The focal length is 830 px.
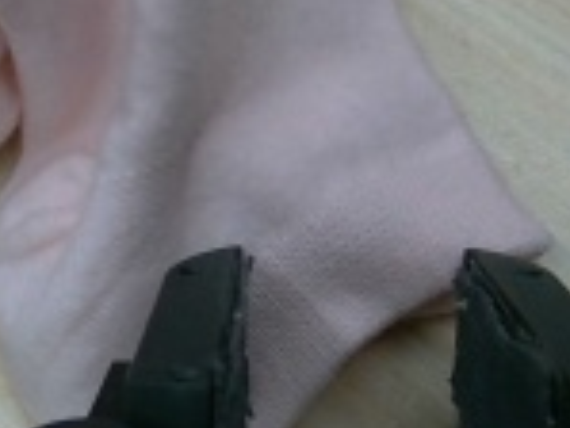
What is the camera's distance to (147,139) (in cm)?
9.5

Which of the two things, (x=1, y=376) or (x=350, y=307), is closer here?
(x=350, y=307)

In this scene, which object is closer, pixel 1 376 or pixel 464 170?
pixel 464 170

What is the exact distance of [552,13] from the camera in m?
0.133

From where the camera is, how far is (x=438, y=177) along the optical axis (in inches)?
3.98

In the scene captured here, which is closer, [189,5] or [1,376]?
[189,5]

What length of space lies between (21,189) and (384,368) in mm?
60

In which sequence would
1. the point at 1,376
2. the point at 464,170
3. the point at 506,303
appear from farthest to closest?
1. the point at 1,376
2. the point at 464,170
3. the point at 506,303

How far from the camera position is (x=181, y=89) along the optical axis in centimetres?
9.5

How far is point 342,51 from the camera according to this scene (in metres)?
0.106

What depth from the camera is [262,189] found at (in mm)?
98

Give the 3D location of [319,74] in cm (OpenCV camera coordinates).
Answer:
(0.4, -1.7, 10.4)

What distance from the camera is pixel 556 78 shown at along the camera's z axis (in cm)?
12.9

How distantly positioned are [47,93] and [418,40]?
0.061 meters

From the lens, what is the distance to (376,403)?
11.5cm

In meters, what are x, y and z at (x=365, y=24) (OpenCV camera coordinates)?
(0.010, -0.024, 0.107)

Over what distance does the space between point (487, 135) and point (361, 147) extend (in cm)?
3.4

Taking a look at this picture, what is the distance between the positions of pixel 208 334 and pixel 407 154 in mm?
41

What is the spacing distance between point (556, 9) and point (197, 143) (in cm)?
6.7

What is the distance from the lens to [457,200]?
100 millimetres

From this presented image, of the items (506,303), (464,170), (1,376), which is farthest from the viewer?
(1,376)

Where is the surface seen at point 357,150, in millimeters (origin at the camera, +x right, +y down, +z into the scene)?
(9, -7, 101)

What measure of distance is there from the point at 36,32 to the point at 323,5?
0.115 feet
